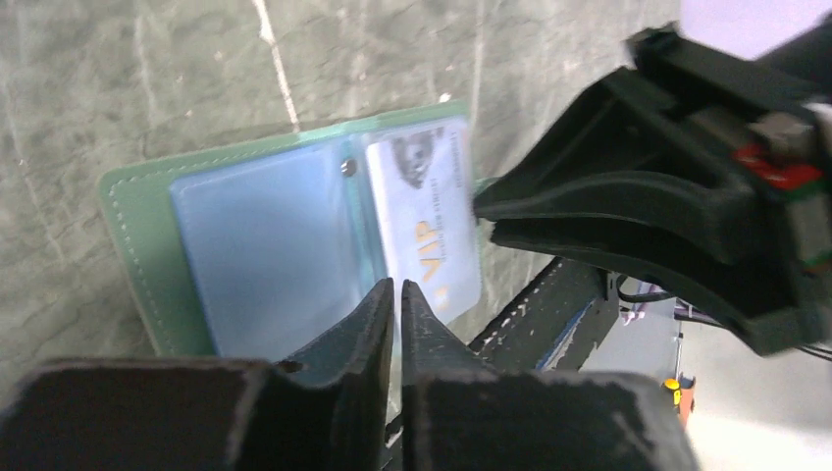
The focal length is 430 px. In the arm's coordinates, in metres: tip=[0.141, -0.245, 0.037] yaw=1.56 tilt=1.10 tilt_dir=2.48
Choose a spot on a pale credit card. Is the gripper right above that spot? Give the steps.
Pale credit card: pixel (417, 154)
Spot straight below the gripper: (345, 277)
Error right in the image ≈ 0.024 m
Error up in the image ≈ 0.048 m
Image right, in the arm's axes = (cos(yaw), sin(yaw)) = (cos(1.56), sin(1.56)) = (0.011, 1.000)
Image up, in the arm's axes = (-sin(yaw), cos(yaw)) = (-1.000, 0.011)
Move = error right × image right + error up × image up = 0.024 × (0.011, 1.000) + 0.048 × (-1.000, 0.011) = (-0.048, 0.025) m
Goal = tip + move = (0.141, -0.245) + (-0.048, 0.025) = (0.093, -0.220) m
Distance to move = √((-0.048)² + 0.025²) = 0.054 m
Lined up (within 0.02 m)? 0.054 ≥ 0.02, so no
